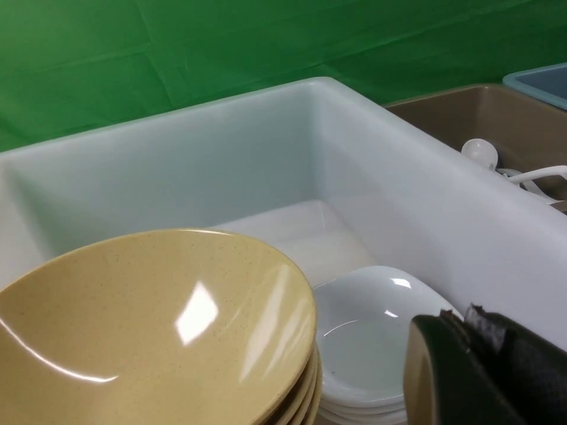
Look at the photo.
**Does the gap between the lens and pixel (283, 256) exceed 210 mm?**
Yep.

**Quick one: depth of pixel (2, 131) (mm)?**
622

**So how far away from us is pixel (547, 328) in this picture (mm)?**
338

